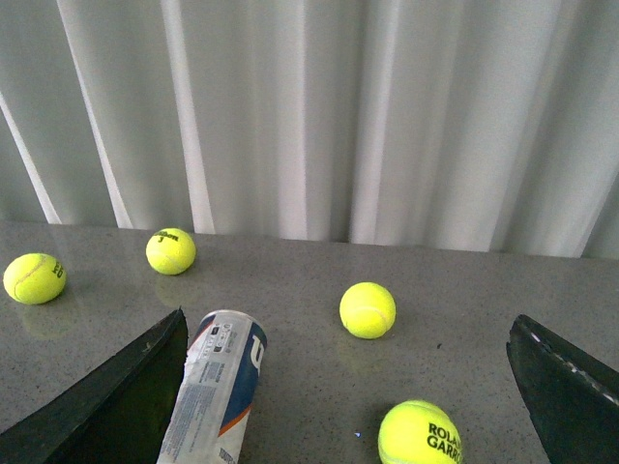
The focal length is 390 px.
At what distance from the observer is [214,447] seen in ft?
0.947

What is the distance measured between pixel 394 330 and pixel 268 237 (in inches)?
11.58

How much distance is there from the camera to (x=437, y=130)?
0.587 meters

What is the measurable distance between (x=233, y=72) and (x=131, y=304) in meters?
0.361

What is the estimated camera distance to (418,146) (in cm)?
59.3

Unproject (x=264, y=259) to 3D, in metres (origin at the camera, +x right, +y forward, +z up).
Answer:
(-0.074, 0.627, -0.037)

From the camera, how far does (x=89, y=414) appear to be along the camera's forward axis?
0.065 metres

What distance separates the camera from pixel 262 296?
0.545 meters

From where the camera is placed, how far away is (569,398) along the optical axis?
7.8cm

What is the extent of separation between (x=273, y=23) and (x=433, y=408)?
502mm

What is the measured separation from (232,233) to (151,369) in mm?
629

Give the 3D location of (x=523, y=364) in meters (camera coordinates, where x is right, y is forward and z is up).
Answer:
(0.052, 0.093, -0.031)

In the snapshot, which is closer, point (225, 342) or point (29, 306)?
point (225, 342)

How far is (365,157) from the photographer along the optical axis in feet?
1.963

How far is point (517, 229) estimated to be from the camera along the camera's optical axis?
26.72 inches

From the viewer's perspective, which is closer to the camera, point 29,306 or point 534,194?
point 29,306

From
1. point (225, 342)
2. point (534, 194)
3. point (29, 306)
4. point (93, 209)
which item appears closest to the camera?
point (225, 342)

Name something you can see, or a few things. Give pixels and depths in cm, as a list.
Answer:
- tennis can (216, 389): 32.1 cm
